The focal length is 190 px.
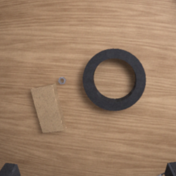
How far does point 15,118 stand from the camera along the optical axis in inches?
15.49

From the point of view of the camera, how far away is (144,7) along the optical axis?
1.008 ft

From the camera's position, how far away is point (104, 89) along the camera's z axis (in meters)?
0.349

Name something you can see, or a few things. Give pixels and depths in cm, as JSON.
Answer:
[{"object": "box", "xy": [48, 108], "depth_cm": 35.2}, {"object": "nut", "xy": [60, 82], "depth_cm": 35.3}]

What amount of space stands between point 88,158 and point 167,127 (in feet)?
0.586

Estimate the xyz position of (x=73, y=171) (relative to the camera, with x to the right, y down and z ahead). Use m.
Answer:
(-0.033, 0.189, 0.398)

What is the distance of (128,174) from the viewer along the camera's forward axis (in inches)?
14.93

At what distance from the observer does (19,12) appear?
0.343 meters

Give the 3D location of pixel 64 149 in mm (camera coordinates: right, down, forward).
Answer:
(-51, 132, 389)

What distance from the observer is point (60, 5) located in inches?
12.95

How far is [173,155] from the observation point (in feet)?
1.162

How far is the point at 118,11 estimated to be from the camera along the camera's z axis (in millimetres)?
316
